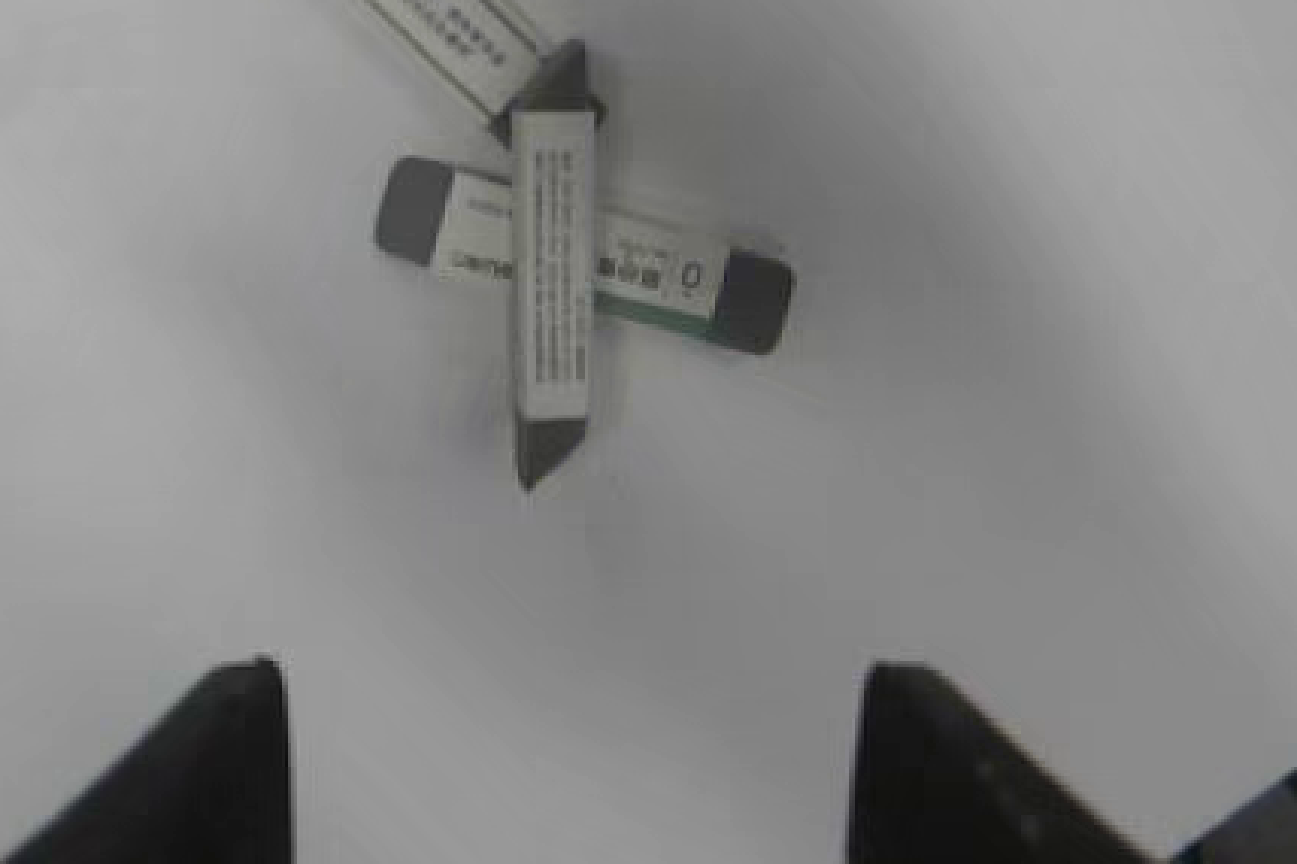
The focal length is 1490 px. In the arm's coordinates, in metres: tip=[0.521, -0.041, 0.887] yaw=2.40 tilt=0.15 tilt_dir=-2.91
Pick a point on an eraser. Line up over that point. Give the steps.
Eraser: pixel (674, 277)
Where the gripper would land: (501, 453)
Offset right in the image ≈ 0.023 m
Offset up in the image ≈ 0.027 m
Image right, in the arm's axes = (cos(yaw), sin(yaw)) = (cos(2.40), sin(2.40)) = (-0.737, 0.675)
Image up, in the arm's axes = (-sin(yaw), cos(yaw)) = (-0.675, -0.737)
Move = offset right · image right + offset up · image up = 0.023 · (-0.737, 0.675) + 0.027 · (-0.675, -0.737) = (-0.035, -0.004) m
New position = tip + move = (0.521, -0.041) + (-0.035, -0.004) = (0.486, -0.045) m
Length of the move = √((-0.035)² + (-0.004)²) = 0.035 m
Already lined up (within 0.02 m)? 0.035 ≥ 0.02, so no
